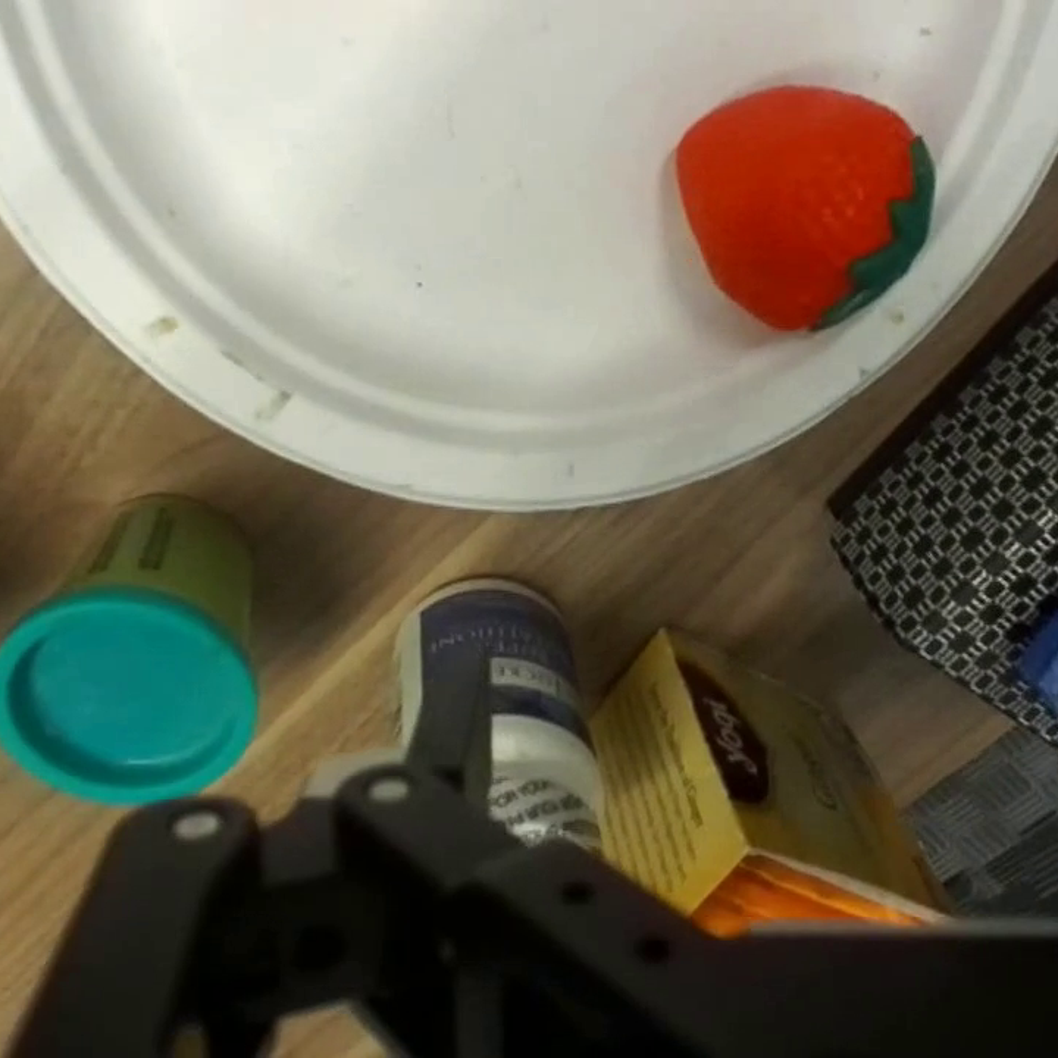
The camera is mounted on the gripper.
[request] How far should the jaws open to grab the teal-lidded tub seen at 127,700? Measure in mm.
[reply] 63 mm
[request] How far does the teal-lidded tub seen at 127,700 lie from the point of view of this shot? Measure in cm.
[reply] 21.6 cm
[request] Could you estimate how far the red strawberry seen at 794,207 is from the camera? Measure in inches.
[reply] 8.1 in
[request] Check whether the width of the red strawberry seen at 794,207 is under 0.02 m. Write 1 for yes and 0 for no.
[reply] 0
